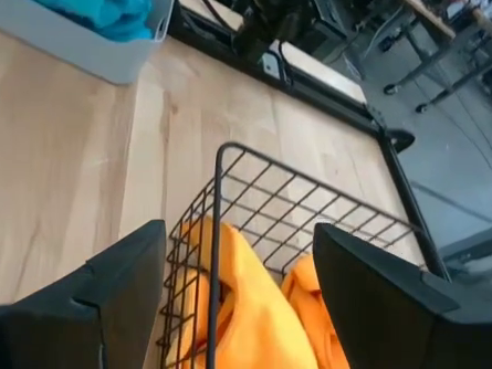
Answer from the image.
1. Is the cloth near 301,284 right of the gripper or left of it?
right
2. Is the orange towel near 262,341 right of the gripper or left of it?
right
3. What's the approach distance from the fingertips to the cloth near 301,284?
18.1cm
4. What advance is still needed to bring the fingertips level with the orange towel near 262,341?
9.8cm
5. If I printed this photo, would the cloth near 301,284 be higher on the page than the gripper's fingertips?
no
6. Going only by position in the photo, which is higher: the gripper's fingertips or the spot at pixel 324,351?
the gripper's fingertips
